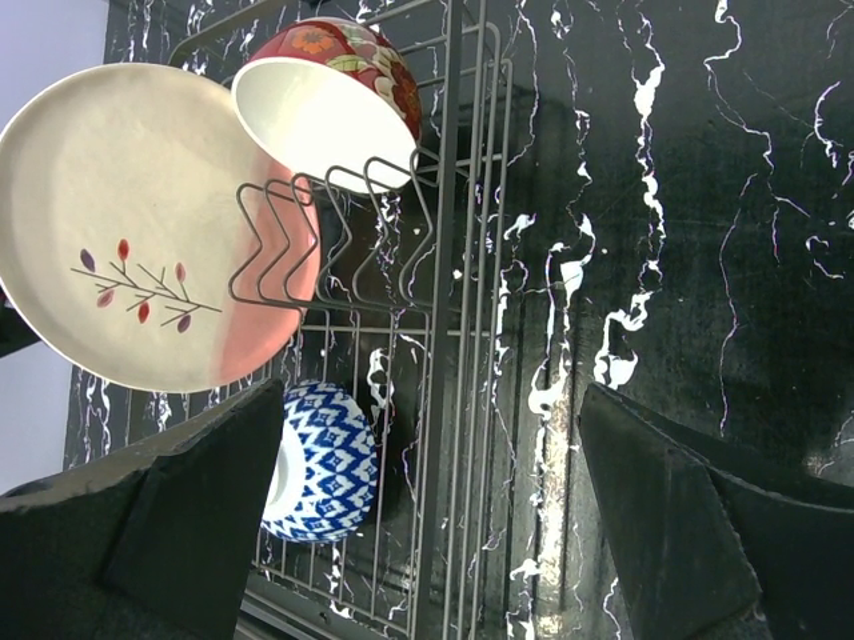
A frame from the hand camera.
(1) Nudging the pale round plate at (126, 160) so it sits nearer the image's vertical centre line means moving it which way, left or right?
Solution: right
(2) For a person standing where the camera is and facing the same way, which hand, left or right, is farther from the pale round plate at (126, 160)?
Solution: right
